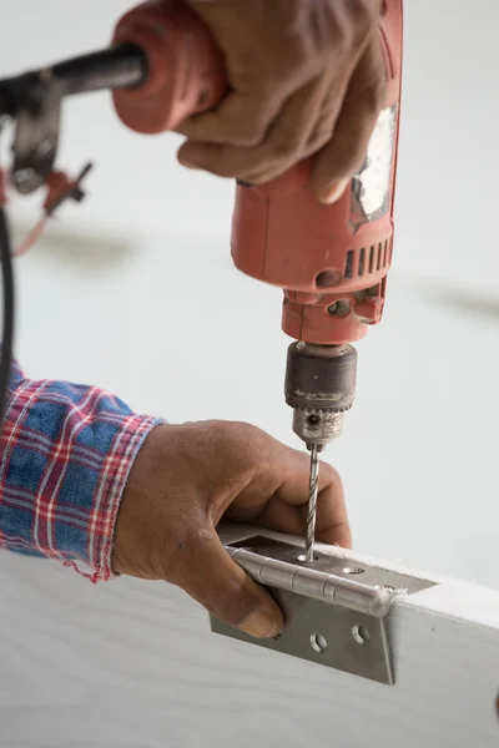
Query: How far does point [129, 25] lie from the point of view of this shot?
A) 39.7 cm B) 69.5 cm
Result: B
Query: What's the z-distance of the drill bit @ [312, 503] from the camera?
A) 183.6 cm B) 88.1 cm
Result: B
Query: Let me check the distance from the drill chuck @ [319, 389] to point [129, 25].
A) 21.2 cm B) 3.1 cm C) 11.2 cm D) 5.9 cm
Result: A
